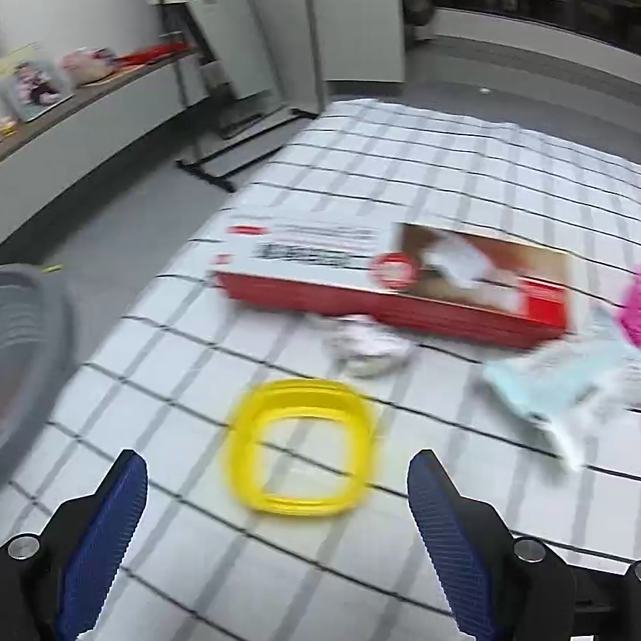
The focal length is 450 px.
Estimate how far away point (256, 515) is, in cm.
20.5
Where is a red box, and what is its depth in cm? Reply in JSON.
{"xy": [390, 288], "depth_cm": 22.7}
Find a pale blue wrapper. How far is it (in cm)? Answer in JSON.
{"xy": [571, 386], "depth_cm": 18.5}
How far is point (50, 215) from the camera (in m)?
1.354
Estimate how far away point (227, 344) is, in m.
0.277
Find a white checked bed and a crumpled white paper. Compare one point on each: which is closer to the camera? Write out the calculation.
White checked bed: pixel (419, 621), depth ≈ 16.1 cm
Crumpled white paper: pixel (366, 343), depth ≈ 23.7 cm
Comparison: 16.1 < 23.7
Closer: white checked bed
